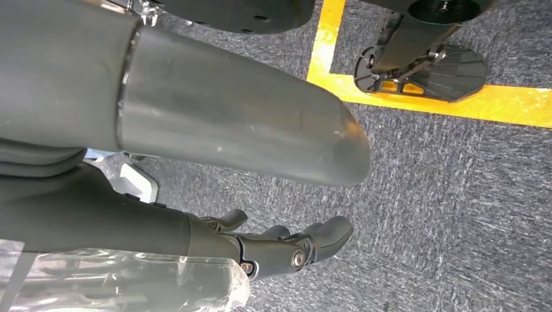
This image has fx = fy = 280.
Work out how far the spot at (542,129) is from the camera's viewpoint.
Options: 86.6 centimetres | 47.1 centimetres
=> 47.1 centimetres
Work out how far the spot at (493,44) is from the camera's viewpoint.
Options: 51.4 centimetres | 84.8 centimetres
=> 51.4 centimetres
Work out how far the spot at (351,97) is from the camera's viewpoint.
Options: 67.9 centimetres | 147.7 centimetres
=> 67.9 centimetres
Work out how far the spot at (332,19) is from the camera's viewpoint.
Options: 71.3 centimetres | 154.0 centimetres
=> 71.3 centimetres
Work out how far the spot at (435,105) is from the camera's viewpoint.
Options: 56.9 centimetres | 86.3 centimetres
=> 56.9 centimetres
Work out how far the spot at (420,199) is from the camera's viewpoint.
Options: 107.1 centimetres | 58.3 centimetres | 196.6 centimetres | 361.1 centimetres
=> 58.3 centimetres
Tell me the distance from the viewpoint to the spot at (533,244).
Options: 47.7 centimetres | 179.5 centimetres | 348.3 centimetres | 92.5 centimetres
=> 47.7 centimetres
